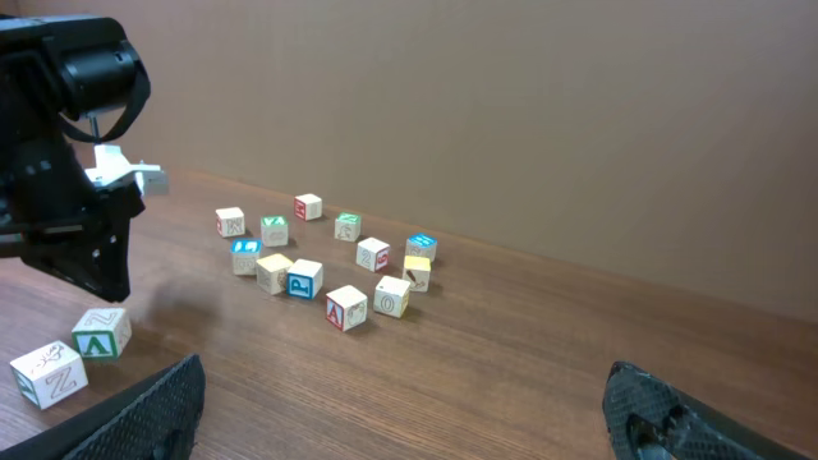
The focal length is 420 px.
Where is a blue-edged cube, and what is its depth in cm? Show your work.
Position in the image: (304, 274)
Edge pixels: (303, 298), (306, 261)
Apparent size = √((306 - 303)² + (298 - 261)²) = 37 px
True size ≈ 3.9 cm
Depth = focal length · true size / apparent size = 420 · 3.9 / 37 = 44.3 cm
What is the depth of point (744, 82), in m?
0.466
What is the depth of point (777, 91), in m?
0.459
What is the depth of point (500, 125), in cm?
57.0
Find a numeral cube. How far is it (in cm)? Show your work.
Position in the image: (49, 371)
Edge pixels: (39, 349), (62, 399)
Apparent size = √((62 - 39)² + (399 - 349)²) = 55 px
True size ≈ 4.0 cm
Depth = focal length · true size / apparent size = 420 · 4.0 / 55 = 30.5 cm
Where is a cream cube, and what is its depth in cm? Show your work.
Position in the image: (100, 332)
Edge pixels: (101, 308), (101, 357)
Apparent size = 357 - 308 = 49 px
True size ≈ 3.9 cm
Depth = focal length · true size / apparent size = 420 · 3.9 / 49 = 33.4 cm
